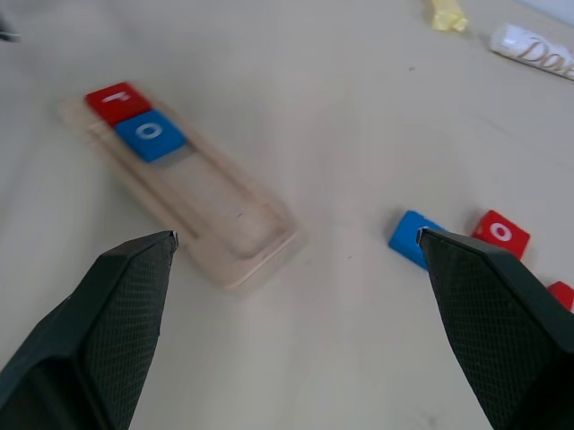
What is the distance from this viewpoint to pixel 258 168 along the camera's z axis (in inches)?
9.54

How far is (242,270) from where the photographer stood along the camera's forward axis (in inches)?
7.65

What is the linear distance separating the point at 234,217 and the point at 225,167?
0.041 metres

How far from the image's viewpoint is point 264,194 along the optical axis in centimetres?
22.9

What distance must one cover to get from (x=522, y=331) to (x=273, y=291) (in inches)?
5.47

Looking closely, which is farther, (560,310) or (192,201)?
(192,201)

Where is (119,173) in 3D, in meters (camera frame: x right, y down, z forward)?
(-0.101, -0.026, 0.220)

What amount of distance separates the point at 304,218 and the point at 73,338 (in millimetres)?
175

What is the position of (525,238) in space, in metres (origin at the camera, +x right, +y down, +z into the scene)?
(0.161, 0.016, 0.231)

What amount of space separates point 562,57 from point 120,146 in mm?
499

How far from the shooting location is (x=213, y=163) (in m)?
0.237

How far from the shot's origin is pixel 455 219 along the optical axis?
0.244 m

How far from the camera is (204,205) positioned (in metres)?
0.216

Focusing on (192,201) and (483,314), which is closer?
(483,314)

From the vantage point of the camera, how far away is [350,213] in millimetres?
232

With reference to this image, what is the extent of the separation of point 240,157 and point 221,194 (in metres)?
0.037

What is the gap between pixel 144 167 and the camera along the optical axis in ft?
0.741

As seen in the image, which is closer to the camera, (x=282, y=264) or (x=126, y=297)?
(x=126, y=297)

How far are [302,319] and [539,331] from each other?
5.32 inches

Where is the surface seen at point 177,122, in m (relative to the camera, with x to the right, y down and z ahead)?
(-0.075, -0.067, 0.254)

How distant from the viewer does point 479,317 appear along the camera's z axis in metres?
0.073
